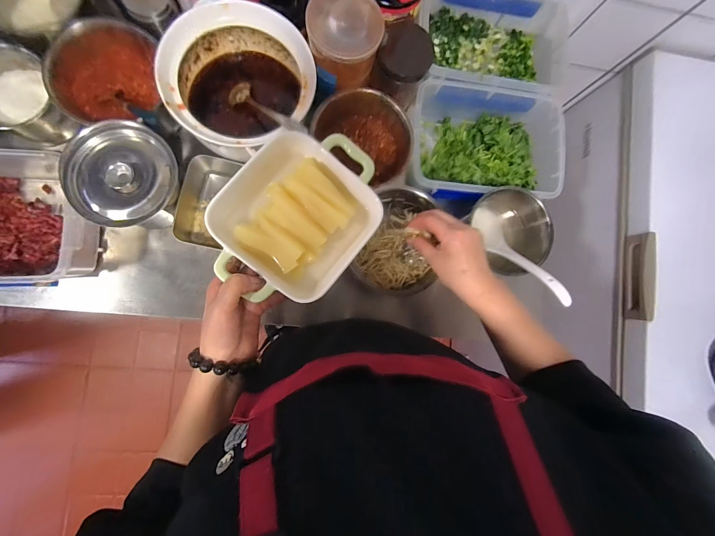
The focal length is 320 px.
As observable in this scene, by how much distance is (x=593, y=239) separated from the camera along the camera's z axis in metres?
0.705

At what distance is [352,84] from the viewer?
0.469m

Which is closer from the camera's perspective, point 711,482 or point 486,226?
point 711,482

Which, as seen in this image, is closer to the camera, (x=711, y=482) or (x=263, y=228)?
(x=711, y=482)

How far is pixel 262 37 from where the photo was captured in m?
0.486

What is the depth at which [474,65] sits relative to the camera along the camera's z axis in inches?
23.32

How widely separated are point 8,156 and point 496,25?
808 mm

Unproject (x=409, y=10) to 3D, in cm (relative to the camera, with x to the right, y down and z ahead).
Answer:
(7.5, -37.2, 46.6)

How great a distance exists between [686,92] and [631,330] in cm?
57.4

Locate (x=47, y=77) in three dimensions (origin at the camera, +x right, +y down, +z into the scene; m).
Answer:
(-0.398, -0.244, 0.414)

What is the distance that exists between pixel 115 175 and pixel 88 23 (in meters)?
0.209

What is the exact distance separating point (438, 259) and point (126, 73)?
0.537 m

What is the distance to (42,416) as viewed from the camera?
1.027 meters

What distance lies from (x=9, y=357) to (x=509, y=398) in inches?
58.86

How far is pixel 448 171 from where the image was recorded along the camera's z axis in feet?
1.858

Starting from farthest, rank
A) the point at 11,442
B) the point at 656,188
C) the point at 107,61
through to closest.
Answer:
1. the point at 11,442
2. the point at 656,188
3. the point at 107,61

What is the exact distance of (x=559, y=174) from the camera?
516mm

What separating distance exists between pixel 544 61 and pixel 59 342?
159.2cm

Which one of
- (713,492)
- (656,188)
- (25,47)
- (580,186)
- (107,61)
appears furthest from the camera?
(656,188)

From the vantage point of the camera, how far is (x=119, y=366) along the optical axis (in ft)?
3.665

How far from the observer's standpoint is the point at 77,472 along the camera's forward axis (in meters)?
1.054

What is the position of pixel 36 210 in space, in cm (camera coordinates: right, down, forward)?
(-46.4, -8.3, 46.6)

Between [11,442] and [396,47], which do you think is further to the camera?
[11,442]
